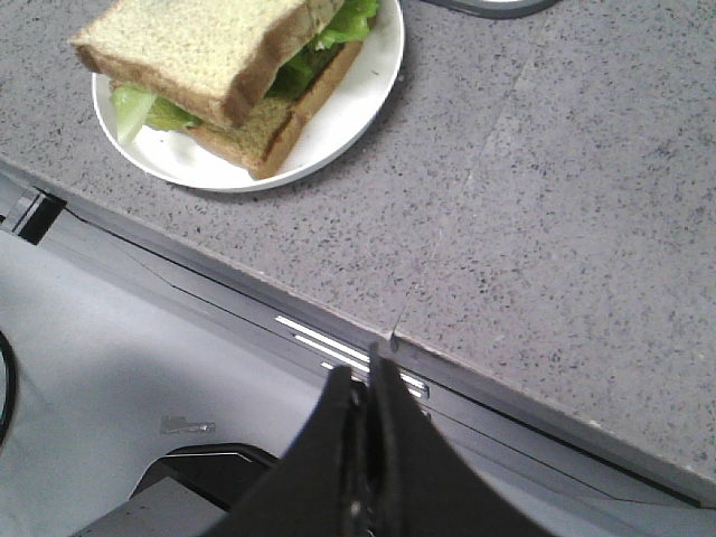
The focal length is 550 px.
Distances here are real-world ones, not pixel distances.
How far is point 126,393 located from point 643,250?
45.83 inches

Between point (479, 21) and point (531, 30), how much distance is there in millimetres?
31

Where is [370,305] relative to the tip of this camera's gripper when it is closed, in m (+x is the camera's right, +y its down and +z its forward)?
(0.005, -0.007, 0.159)

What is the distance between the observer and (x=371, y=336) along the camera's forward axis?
28.2 cm

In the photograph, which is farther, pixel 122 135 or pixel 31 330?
pixel 31 330

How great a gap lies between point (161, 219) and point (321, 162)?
9.8 centimetres

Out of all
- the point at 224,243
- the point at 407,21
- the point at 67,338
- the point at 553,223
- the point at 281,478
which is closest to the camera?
the point at 281,478

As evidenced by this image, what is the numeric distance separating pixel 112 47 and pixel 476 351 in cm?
23.1

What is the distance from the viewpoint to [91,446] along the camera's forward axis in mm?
1169

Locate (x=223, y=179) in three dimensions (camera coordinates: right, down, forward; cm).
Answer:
(-7.3, -4.2, 30.8)

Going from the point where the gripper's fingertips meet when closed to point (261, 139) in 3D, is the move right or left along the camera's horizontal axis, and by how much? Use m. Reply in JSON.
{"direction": "left", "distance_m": 0.053}

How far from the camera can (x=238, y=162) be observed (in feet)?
0.98

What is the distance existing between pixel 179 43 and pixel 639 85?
9.49 inches

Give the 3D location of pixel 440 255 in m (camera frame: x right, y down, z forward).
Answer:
(0.044, 0.000, 0.280)

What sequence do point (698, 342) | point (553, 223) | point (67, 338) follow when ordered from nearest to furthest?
point (698, 342) < point (553, 223) < point (67, 338)

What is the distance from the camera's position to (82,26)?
377mm

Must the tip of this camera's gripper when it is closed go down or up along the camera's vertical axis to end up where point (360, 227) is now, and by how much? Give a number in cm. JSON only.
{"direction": "up", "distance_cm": 4.7}

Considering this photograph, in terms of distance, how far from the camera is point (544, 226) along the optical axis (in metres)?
0.28

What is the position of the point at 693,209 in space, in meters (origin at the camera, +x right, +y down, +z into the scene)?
(0.166, -0.022, 0.272)

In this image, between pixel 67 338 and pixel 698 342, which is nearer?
pixel 698 342

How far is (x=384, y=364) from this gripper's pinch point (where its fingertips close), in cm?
1.1

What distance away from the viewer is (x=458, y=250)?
0.28m

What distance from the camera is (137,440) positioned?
1.16 m

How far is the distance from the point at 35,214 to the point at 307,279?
263 millimetres

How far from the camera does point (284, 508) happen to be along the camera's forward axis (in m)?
0.07

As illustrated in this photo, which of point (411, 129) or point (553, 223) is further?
point (411, 129)

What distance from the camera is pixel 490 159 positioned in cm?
29.7
